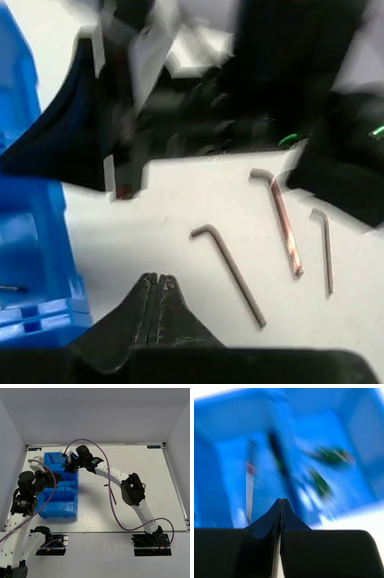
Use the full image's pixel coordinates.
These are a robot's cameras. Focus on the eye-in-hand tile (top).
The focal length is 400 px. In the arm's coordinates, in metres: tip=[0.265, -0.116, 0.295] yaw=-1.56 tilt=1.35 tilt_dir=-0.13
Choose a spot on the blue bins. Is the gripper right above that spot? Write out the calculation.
Blue bins: pixel (55, 256)
Spot straight below the gripper: (14, 364)
Error right in the picture ≈ 0.016 m
Error up in the picture ≈ 0.101 m
Picture right, in the arm's axes = (cos(yaw), sin(yaw)) = (cos(-1.56), sin(-1.56)) = (0.011, -1.000)
Picture up, in the arm's axes = (-sin(yaw), cos(yaw)) = (1.000, 0.011)
Move = error right · picture right + error up · picture up = 0.016 · (0.011, -1.000) + 0.101 · (1.000, 0.011) = (0.101, -0.015) m
Goal = tip + move = (0.265, -0.116) + (0.101, -0.015) = (0.366, -0.131) m
Distance to move = √(0.101² + (-0.015)²) = 0.102 m
Lined up (within 0.02 m)? 0.102 ≥ 0.02, so no
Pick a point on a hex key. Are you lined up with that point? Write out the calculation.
Hex key: pixel (231, 271)
Spot straight below the gripper: (14, 364)
Error right in the picture ≈ 0.266 m
Error up in the picture ≈ 0.142 m
Picture right, in the arm's axes = (cos(yaw), sin(yaw)) = (cos(-1.56), sin(-1.56)) = (0.011, -1.000)
Picture up, in the arm's axes = (-sin(yaw), cos(yaw)) = (1.000, 0.011)
Move = error right · picture right + error up · picture up = 0.266 · (0.011, -1.000) + 0.142 · (1.000, 0.011) = (0.145, -0.264) m
Goal = tip + move = (0.265, -0.116) + (0.145, -0.264) = (0.410, -0.380) m
Distance to move = √(0.145² + (-0.264)²) = 0.301 m
Lined up (within 0.02 m)? 0.301 ≥ 0.02, so no
